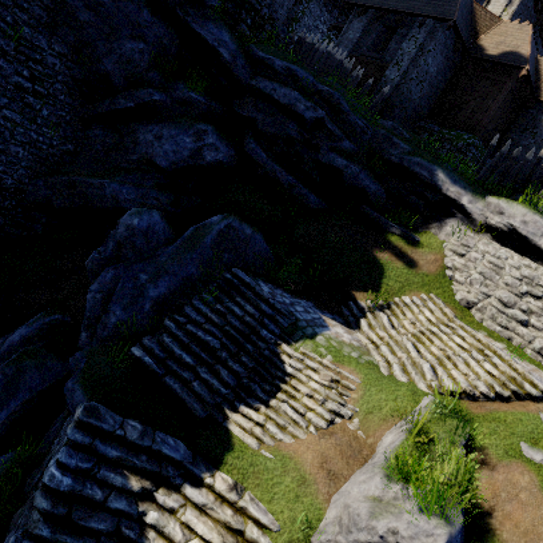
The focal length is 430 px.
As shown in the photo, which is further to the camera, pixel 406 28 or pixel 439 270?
pixel 406 28

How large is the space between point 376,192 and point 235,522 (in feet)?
41.7

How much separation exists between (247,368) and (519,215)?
1127cm

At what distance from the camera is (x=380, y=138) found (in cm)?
1710

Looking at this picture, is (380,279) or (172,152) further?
(380,279)

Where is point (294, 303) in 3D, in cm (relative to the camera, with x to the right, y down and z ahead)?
(64, 91, 1243)

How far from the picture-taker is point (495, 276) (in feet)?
49.4

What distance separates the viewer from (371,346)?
40.6 feet

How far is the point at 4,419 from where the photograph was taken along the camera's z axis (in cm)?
985

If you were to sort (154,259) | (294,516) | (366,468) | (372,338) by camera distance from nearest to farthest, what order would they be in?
(294,516), (366,468), (154,259), (372,338)

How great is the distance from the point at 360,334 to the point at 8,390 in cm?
952

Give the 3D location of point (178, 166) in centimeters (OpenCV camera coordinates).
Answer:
(-318, -358, 1420)

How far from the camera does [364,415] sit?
373 inches

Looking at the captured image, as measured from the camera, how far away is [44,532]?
617 cm

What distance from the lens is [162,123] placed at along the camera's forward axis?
46.5ft

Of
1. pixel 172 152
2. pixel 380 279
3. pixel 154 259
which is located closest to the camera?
pixel 154 259

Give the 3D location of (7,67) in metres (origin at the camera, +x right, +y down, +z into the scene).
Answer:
(-8.07, -6.24, 12.51)

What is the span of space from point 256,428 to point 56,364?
5.69m

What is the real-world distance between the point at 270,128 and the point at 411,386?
10007 mm

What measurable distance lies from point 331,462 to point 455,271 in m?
9.97

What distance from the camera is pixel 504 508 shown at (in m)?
8.13

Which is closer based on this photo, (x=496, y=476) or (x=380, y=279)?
(x=496, y=476)

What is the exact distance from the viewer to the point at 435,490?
6.59m
